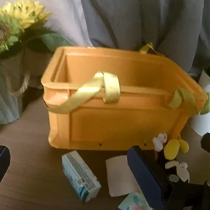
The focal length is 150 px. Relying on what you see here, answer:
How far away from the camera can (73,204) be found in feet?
0.647

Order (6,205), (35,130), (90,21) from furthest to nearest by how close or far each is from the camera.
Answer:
(90,21)
(35,130)
(6,205)

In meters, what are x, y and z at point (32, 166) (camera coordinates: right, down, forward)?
(-0.126, 0.114, 0.234)

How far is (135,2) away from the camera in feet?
0.954

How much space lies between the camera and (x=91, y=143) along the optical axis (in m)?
0.282

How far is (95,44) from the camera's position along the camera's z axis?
0.438m

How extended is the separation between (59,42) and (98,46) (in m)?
0.149

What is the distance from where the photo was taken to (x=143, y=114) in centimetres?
24.8

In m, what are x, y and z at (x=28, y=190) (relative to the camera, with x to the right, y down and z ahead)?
(-0.117, 0.143, 0.197)

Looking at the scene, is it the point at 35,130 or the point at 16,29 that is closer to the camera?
the point at 16,29

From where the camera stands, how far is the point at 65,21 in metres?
0.317

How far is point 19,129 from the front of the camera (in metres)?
0.295

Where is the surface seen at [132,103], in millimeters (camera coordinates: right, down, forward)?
(41, -2, 223)

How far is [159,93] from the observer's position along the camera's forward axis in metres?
0.215

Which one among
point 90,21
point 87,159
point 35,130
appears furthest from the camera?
point 90,21

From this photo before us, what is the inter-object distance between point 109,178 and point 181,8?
399 millimetres

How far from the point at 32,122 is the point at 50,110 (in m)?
0.129

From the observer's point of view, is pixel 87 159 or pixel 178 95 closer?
pixel 178 95

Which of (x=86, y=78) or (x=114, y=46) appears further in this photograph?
(x=114, y=46)

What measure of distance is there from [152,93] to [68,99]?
0.392 ft

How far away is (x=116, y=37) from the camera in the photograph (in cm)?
36.7

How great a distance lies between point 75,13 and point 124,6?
12.6cm

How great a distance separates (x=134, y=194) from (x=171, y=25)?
0.383m
